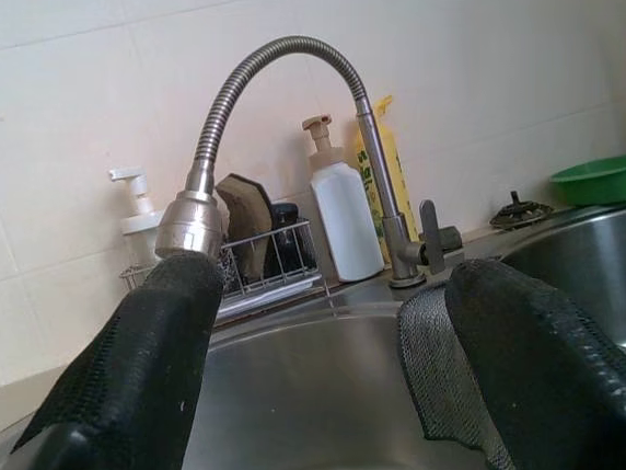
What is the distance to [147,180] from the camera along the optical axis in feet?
1.638

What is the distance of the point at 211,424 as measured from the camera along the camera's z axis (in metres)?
0.419

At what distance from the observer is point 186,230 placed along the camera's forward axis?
0.870 ft

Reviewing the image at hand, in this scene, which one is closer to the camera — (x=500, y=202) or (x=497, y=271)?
(x=497, y=271)

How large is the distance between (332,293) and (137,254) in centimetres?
20.8

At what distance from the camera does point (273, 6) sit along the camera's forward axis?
53.0 cm

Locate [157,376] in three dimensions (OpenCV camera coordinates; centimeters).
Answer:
(-2.3, 2.1, 6.5)

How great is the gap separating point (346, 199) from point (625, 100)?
1.665ft

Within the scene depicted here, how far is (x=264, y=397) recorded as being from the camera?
43.5cm

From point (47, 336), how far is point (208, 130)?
336 mm

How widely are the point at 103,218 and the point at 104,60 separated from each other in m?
0.176

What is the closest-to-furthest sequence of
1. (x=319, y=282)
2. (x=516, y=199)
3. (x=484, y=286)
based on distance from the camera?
(x=484, y=286) → (x=319, y=282) → (x=516, y=199)

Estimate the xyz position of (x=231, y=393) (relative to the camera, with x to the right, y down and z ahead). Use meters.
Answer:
(-0.079, 0.153, 0.430)

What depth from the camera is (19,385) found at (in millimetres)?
462

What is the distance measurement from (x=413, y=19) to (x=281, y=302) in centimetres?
39.9

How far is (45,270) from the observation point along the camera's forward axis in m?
0.479

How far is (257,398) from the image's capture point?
0.434 m

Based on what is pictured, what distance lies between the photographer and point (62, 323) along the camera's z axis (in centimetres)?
48.5

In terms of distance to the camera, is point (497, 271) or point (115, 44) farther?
point (115, 44)

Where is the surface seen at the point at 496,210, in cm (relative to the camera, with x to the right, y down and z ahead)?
(25.1, -3.3, 61.2)

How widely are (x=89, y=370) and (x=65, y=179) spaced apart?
0.490 m

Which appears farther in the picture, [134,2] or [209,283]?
[134,2]

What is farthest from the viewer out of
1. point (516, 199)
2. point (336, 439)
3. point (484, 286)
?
point (516, 199)
